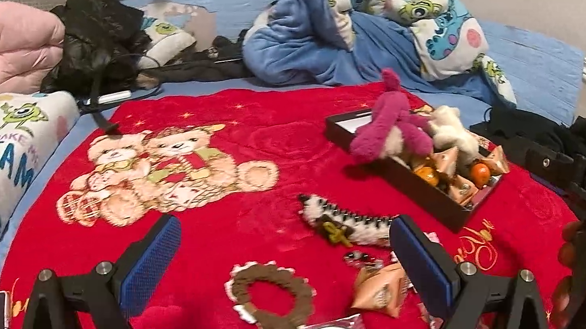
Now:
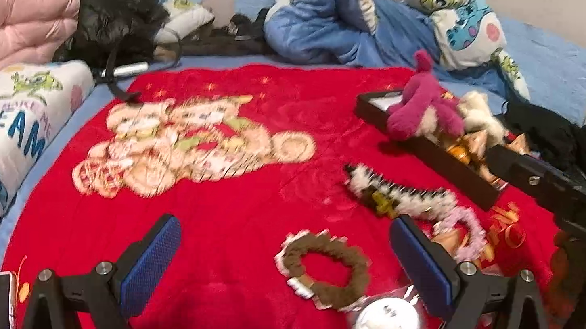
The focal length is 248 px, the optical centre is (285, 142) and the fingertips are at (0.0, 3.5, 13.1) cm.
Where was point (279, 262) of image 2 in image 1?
[229, 289]
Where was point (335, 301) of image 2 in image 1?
[275, 328]
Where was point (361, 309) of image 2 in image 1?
out of view
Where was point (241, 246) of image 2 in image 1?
[197, 273]
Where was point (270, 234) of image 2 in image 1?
[223, 263]
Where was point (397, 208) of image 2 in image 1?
[351, 236]
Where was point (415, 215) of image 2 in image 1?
[371, 243]
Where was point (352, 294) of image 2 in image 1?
[292, 322]
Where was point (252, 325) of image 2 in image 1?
out of view
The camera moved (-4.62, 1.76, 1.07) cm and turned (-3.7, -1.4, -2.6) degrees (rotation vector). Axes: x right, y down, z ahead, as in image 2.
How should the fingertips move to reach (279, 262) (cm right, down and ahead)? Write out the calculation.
Same point in image 1: (229, 289)
Lens distortion: too large to triangulate
Depth: about 18.6 cm
Right of the camera: about -0.4 cm
Down from the camera: about 9.9 cm
From the fingertips = (right, down, depth) - fingertips = (-0.4, 9.9, 18.6) - (0.0, 3.5, 13.1) = (-0.4, 6.4, 5.5) cm
Is that point where the fingertips would close? no
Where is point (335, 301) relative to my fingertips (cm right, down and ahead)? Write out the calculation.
Same point in image 1: (275, 328)
Lens distortion: too large to triangulate
Depth: about 15.2 cm
Right of the camera: about 3.7 cm
Down from the camera: about 11.7 cm
From the fingertips = (right, down, depth) - fingertips = (3.7, 11.7, 15.2) - (0.0, 3.5, 13.1) = (3.7, 8.2, 2.1) cm
Is that point where the fingertips would close? no
